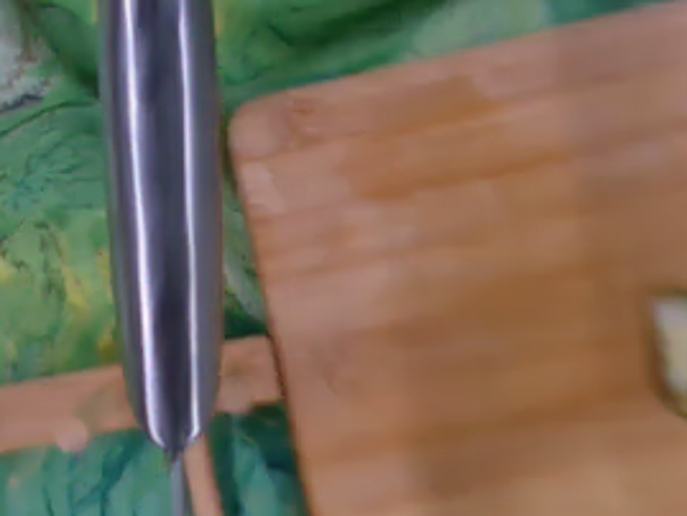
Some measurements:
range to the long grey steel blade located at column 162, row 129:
5.9 in
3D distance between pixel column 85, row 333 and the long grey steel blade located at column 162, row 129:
9.5 in
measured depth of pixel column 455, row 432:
14.8 in
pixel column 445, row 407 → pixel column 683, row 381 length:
2.9 in
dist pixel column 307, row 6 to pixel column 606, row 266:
4.9 in
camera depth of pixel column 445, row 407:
14.8 in
